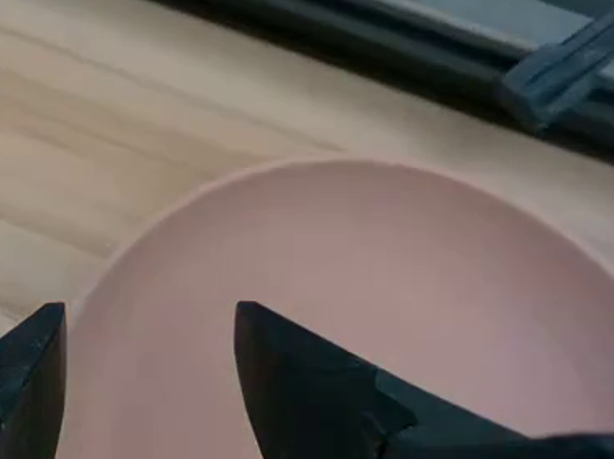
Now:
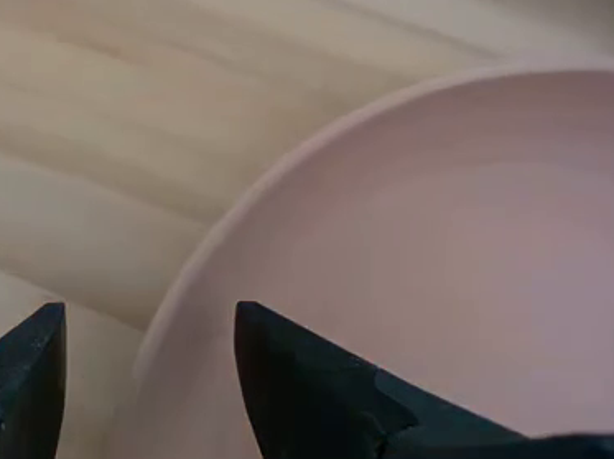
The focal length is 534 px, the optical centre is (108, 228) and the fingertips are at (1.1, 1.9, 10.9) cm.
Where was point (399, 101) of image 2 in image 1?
[258, 170]
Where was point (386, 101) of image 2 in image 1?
[245, 171]
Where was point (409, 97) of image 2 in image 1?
[266, 169]
